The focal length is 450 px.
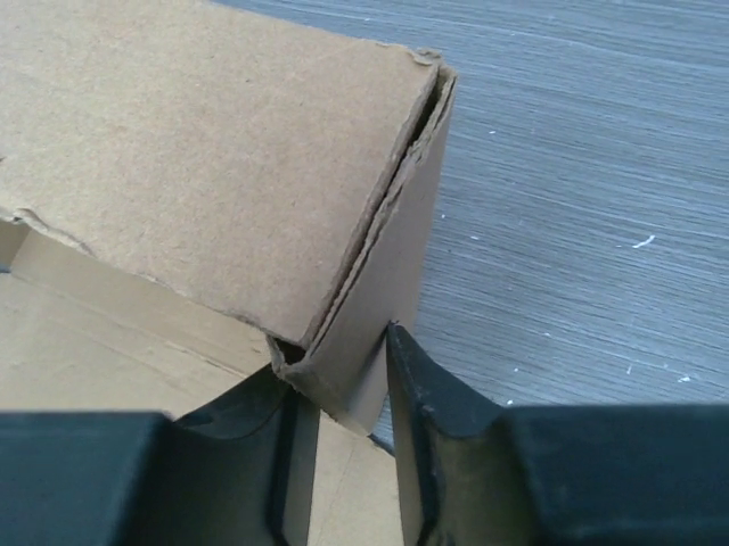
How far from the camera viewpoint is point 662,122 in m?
0.246

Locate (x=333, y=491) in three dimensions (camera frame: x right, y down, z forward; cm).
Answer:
(-1.3, 11.4, 23.8)

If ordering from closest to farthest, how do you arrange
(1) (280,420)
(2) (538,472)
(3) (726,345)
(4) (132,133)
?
(2) (538,472)
(1) (280,420)
(4) (132,133)
(3) (726,345)

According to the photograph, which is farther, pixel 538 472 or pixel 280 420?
pixel 280 420

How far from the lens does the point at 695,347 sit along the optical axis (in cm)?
22.4

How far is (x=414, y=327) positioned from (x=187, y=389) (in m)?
0.137

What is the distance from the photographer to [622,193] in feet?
0.795

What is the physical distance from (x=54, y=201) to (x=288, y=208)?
0.171ft

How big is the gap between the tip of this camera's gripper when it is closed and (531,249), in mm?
140

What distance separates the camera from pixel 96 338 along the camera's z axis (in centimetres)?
27.4

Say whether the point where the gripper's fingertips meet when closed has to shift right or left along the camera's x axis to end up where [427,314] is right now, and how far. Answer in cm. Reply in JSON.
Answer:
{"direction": "right", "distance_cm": 4.0}

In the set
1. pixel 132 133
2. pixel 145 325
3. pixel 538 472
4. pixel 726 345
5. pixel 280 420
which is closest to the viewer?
pixel 538 472

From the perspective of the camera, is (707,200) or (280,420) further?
(707,200)

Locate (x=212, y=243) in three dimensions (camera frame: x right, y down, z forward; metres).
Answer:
(-0.030, -0.007, 0.092)

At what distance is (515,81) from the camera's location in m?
0.262

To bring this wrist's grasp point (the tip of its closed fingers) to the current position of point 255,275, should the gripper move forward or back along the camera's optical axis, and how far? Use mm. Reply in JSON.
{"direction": "back", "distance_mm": 60}

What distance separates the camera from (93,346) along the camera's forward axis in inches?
10.75

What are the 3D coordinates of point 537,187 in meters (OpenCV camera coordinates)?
(0.100, -0.051, 0.250)

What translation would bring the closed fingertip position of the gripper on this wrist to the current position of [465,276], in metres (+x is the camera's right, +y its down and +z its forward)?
(0.061, -0.019, 0.098)

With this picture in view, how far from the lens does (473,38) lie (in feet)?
0.890

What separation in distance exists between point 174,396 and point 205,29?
0.695 feet

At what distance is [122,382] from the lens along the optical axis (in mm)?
266

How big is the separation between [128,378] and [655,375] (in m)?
0.292

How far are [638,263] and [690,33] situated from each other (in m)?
0.138

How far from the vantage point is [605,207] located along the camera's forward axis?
242 mm

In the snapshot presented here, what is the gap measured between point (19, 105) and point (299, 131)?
69mm

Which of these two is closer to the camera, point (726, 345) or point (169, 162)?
point (169, 162)
